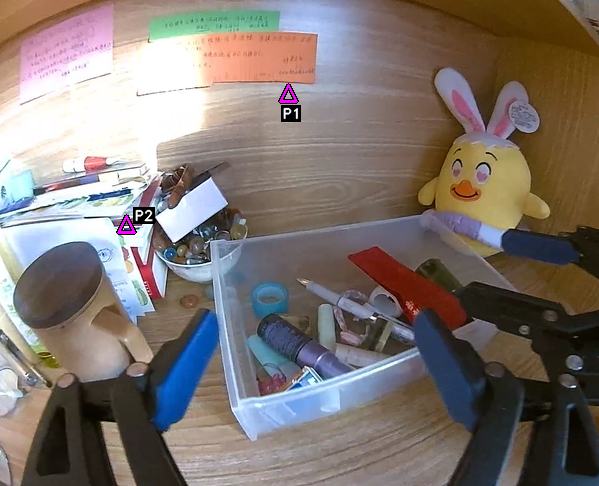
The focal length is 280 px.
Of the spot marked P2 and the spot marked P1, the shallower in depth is the spot marked P2.
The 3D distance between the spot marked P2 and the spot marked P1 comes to 8.9 in.
